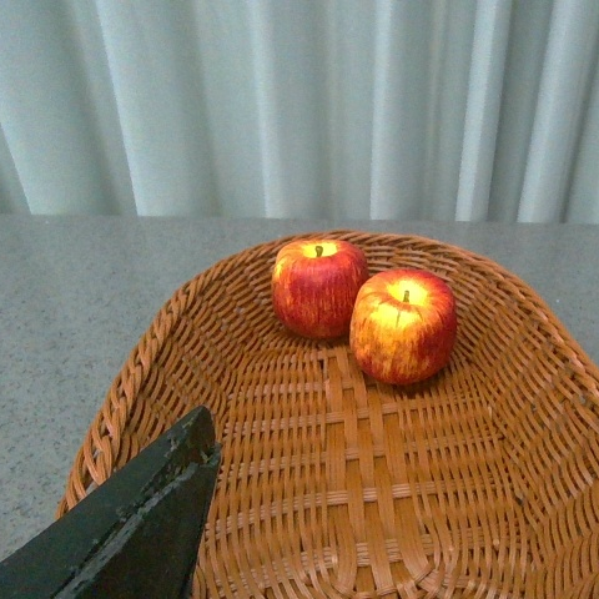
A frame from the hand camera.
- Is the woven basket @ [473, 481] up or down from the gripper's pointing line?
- down
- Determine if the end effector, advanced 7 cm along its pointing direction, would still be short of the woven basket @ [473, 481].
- yep
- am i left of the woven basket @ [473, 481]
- yep
